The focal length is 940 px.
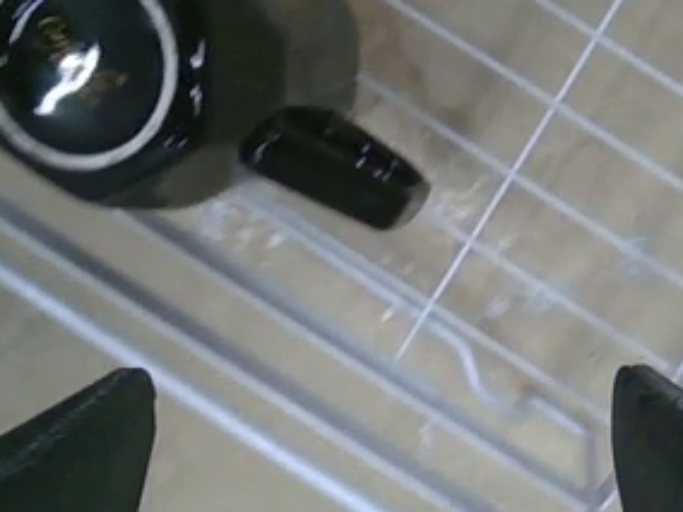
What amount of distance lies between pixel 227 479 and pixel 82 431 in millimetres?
295

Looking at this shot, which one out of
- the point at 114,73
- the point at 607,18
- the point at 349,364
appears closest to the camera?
the point at 114,73

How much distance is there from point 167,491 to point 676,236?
0.238 meters

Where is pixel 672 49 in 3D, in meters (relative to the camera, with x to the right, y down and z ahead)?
(0.120, -0.075, 0.328)

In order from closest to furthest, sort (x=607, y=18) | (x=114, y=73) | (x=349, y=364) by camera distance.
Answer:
(x=114, y=73)
(x=607, y=18)
(x=349, y=364)

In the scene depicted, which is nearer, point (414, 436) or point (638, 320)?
point (638, 320)

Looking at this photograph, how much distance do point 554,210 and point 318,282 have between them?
9.7 cm

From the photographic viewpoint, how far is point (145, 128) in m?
0.209

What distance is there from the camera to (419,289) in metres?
0.368

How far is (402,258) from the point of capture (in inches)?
14.44

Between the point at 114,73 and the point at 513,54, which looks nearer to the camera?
the point at 114,73

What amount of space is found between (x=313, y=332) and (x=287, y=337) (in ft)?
0.038

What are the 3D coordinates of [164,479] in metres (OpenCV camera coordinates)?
(-0.075, 0.095, 0.412)

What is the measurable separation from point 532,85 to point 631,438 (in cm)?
23.0

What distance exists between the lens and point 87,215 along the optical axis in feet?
1.287

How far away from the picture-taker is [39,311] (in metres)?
0.407

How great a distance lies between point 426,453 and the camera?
0.383 metres

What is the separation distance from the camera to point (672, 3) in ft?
1.064

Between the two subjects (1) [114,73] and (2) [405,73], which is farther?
(2) [405,73]

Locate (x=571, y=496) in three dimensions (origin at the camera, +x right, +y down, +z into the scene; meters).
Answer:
(0.093, 0.097, 0.372)

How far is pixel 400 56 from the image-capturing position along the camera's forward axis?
0.350 metres

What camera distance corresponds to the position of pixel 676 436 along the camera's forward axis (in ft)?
0.352

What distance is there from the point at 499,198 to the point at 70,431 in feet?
0.845
